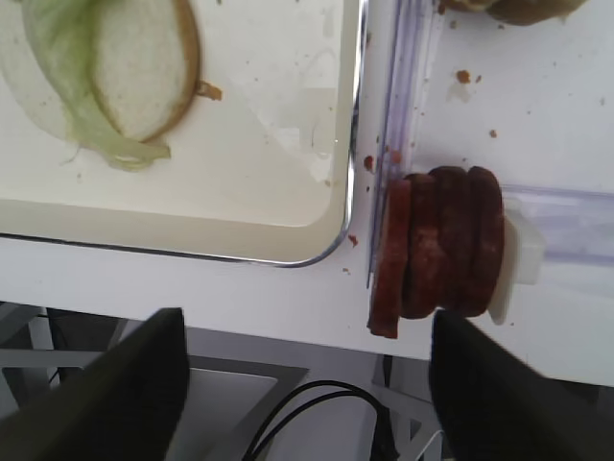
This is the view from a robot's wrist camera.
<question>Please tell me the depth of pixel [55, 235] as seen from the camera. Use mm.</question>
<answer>232 mm</answer>
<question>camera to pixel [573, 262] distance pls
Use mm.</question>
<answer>223 mm</answer>
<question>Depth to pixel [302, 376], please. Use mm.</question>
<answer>462 mm</answer>
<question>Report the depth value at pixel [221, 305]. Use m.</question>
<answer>0.264 m</answer>
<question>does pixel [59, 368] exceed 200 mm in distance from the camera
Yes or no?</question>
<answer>yes</answer>
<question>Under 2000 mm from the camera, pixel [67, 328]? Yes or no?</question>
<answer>yes</answer>
